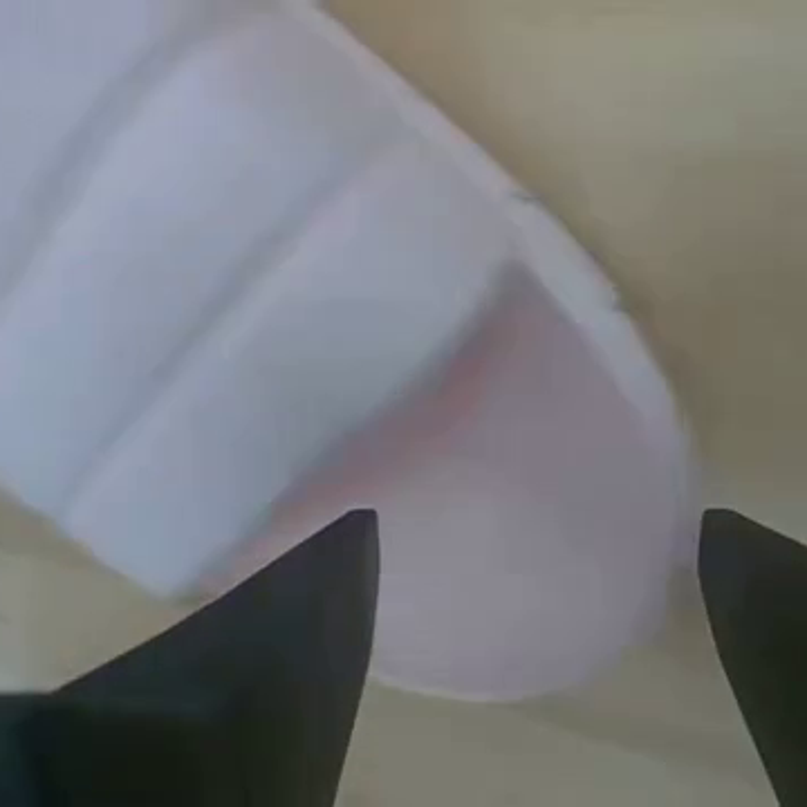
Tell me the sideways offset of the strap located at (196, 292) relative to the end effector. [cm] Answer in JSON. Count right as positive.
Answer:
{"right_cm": -5.4}
